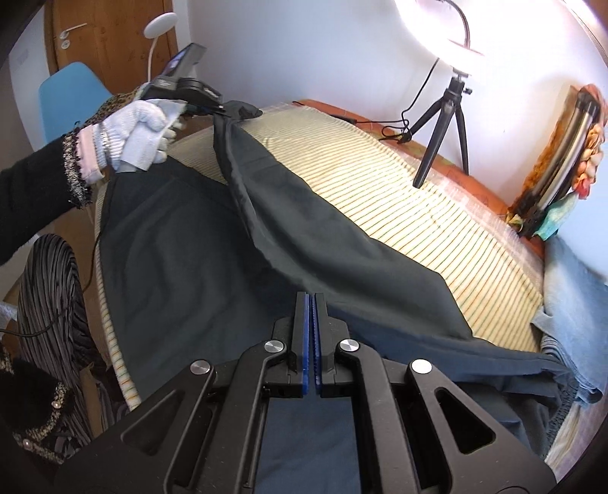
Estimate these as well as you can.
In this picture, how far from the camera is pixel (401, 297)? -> 19.6 centimeters
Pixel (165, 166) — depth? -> 37.5 centimeters
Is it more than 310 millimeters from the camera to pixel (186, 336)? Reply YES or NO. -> NO
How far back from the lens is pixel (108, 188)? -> 34.7 centimeters
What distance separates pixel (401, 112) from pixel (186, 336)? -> 56.4 centimeters
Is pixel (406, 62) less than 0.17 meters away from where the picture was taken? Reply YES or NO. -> NO
